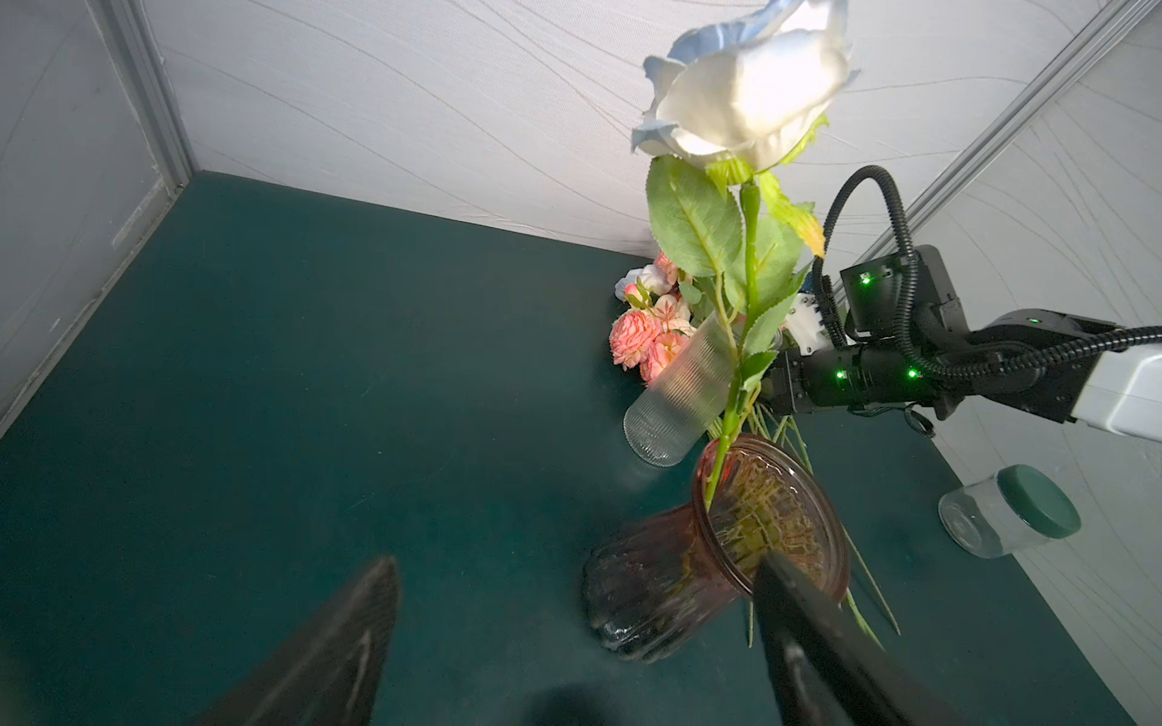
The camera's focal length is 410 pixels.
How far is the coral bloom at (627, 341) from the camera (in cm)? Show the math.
True span ≈ 7.4 cm
Edges: (614, 362), (647, 312)
Apparent span = sqrt((647 - 614)^2 + (362 - 312)^2) = 60 px
Distance = focal length * true span / apparent span = 410 * 7.4 / 60 = 50.6 cm
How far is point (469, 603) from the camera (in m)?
0.34
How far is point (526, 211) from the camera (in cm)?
65.9
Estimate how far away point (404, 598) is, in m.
0.33
